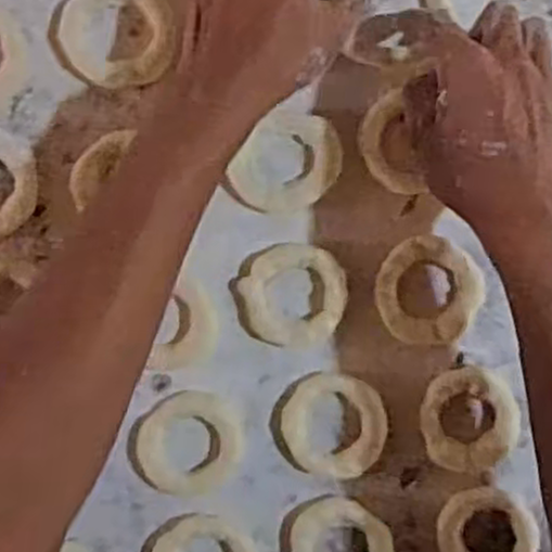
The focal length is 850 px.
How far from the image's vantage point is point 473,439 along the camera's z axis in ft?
1.674

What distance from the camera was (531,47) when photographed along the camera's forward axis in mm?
448

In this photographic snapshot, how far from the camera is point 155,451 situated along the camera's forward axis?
0.507m

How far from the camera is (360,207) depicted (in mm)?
503

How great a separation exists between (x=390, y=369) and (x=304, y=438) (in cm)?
6.7

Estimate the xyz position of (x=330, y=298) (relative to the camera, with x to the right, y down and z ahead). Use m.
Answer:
(0.032, 0.013, 0.504)

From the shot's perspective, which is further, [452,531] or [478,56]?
[452,531]

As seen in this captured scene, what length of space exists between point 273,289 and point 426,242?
0.309 ft

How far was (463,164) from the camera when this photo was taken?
1.374ft

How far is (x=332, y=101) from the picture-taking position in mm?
499

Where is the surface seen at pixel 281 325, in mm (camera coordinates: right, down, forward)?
(3, 30, 508)

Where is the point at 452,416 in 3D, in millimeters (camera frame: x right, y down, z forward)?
(107, 85, 515)

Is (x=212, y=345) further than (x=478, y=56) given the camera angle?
Yes

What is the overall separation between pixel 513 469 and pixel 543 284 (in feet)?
0.492

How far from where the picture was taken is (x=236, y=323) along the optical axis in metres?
0.509

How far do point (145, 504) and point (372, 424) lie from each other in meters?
0.147

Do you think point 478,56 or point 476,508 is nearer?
point 478,56

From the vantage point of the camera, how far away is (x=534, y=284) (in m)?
0.405

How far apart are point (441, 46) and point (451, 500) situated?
0.870 feet

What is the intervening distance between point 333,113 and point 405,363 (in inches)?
6.13

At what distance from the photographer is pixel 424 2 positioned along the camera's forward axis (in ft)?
1.635
